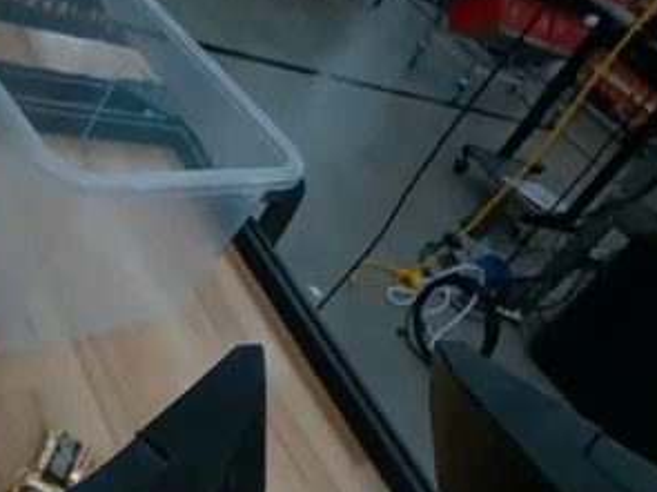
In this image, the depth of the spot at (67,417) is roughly 401 millimeters.
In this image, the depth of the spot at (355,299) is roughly 2309 millimeters.
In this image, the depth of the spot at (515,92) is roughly 4381 millimeters.
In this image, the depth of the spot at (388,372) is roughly 2109 millimeters.
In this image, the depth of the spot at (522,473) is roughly 72 millimeters.
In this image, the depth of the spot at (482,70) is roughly 4513 millimeters.
